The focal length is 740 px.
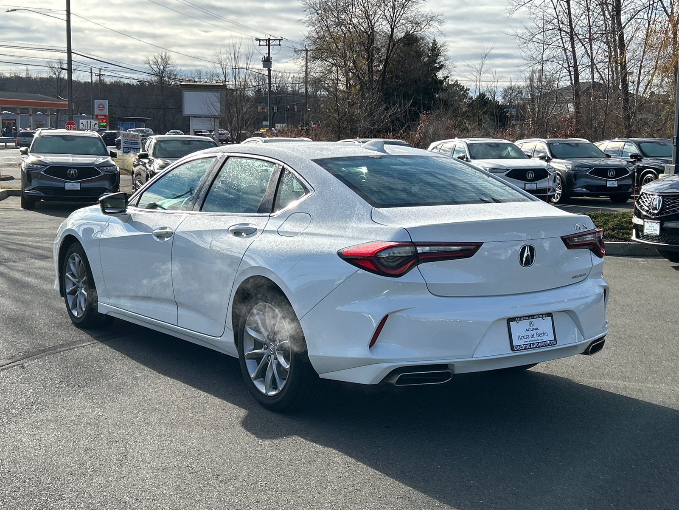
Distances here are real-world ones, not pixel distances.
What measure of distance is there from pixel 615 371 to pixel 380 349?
233 centimetres

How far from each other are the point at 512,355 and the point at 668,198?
6593 millimetres

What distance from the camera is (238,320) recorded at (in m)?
4.62

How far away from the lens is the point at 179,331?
5191 millimetres

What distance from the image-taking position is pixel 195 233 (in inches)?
195

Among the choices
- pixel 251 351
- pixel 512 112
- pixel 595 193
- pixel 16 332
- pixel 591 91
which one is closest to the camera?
pixel 251 351

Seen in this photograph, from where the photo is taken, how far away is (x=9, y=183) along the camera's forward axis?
24.9 meters

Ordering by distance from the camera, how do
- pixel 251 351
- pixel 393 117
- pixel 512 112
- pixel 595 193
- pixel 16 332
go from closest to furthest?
1. pixel 251 351
2. pixel 16 332
3. pixel 595 193
4. pixel 393 117
5. pixel 512 112

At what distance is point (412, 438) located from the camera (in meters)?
4.05

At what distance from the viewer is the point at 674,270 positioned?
9750 mm

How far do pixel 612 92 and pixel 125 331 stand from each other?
29.7m

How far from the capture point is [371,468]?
3648mm

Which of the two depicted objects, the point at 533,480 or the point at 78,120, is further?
the point at 78,120

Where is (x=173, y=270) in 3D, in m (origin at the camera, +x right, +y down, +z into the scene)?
(-1.15, 0.11, 5.13)

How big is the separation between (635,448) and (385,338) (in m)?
1.46

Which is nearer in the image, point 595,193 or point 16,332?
point 16,332

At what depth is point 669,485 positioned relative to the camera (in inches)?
136

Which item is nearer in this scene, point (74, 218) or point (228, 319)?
point (228, 319)

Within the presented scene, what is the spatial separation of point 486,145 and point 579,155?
2.70 m

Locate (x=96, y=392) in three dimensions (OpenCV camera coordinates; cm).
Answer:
(-157, 89, 478)

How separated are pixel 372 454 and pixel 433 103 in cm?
4816

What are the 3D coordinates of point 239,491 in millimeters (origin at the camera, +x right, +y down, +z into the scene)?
(-459, 1086, 3387)

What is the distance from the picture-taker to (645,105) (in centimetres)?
3108
